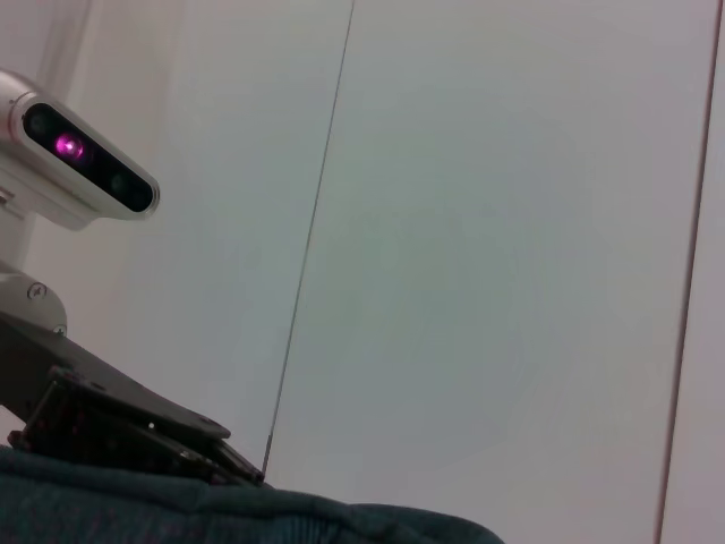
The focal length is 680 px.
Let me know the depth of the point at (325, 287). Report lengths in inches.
26.6 in
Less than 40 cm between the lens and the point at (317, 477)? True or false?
False
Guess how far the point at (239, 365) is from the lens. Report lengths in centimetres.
73.1 cm
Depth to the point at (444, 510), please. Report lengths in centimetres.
54.3 cm
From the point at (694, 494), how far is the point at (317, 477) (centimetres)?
32.2 cm
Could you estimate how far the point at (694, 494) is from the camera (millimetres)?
436 mm
